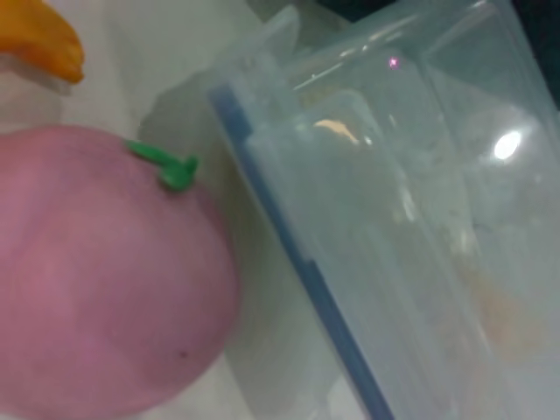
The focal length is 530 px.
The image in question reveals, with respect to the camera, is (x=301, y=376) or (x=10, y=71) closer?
(x=10, y=71)

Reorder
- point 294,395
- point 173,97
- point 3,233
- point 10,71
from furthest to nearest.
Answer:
1. point 294,395
2. point 173,97
3. point 10,71
4. point 3,233

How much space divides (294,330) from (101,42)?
15.5 centimetres

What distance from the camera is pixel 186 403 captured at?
0.654 ft

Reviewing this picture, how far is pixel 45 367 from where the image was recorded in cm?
10.3

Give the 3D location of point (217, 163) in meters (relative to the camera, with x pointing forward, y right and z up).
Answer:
(0.213, -0.028, 0.020)

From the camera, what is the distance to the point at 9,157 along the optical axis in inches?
4.27

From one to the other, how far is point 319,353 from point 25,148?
0.654 feet

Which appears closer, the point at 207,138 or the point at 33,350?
the point at 33,350

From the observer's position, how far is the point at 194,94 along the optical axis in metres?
0.204

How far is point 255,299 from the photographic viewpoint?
234 mm

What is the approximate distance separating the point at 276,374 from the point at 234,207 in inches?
3.23

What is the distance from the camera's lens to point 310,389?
267mm

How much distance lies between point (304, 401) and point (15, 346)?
0.608ft

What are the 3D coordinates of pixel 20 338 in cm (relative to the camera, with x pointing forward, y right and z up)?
(10.1, -5.0, -2.4)

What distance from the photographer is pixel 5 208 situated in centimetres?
10.2

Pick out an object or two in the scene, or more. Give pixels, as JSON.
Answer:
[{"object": "lunch box", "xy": [420, 220]}]

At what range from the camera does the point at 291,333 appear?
0.837 feet
